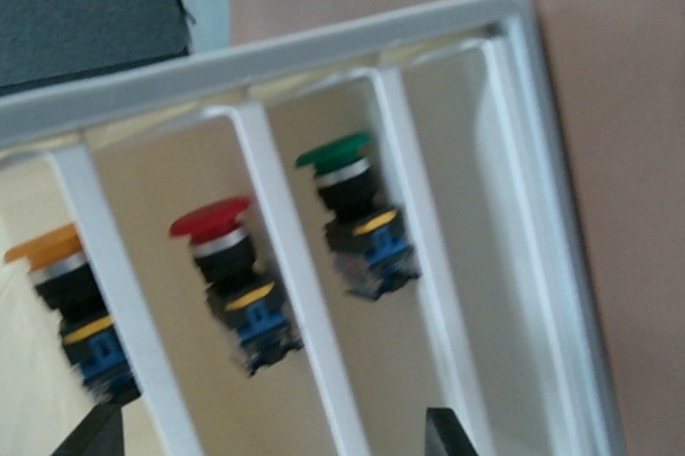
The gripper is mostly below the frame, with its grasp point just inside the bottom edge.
what sideways move puts the gripper in line with the red button near (x=223, y=260)? Use cm. No need to be exact.
3 cm to the left

Give me the range from the camera to the green button near (x=346, y=193). Use cm. No need to be exact.
26 cm

Which way is the green button near (x=346, y=193), left or right of the gripper jaws?
right

